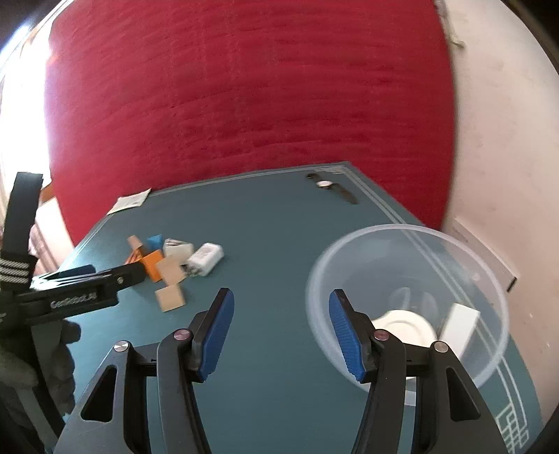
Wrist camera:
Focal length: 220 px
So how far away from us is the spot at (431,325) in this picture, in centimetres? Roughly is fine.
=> 17cm
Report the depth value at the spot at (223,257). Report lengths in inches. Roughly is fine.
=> 12in
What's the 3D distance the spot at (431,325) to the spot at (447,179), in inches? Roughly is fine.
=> 31in
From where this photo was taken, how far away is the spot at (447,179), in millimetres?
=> 664mm
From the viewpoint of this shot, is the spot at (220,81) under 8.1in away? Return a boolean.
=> false
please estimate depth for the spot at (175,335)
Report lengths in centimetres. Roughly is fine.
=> 7cm
